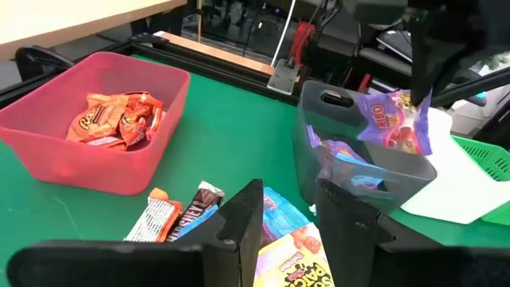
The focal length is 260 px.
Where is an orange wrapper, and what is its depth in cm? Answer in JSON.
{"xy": [94, 123], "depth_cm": 30.1}
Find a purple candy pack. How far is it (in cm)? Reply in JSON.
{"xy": [395, 131], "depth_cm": 26.1}
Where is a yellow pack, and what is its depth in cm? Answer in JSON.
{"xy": [292, 266], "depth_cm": 21.6}
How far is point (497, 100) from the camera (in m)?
2.521
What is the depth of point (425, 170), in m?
0.295
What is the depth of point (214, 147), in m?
0.352
